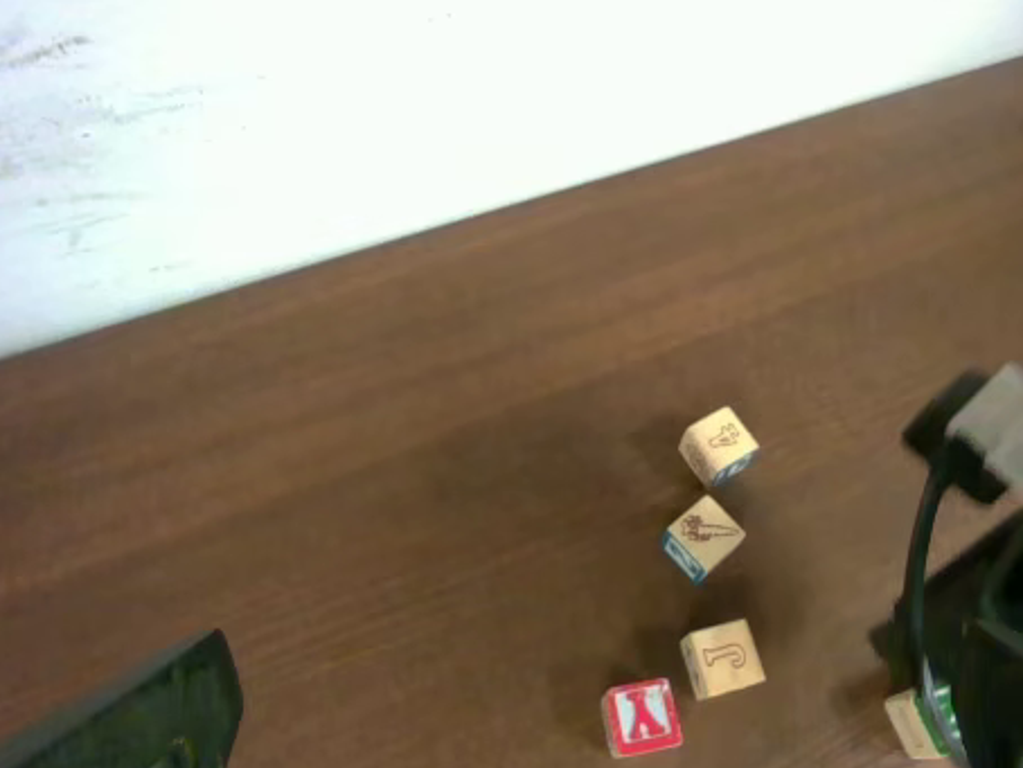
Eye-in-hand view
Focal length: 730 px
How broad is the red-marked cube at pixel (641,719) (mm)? About 33 mm.
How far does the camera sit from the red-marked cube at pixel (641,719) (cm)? Roughly 33.8 cm from the viewpoint.
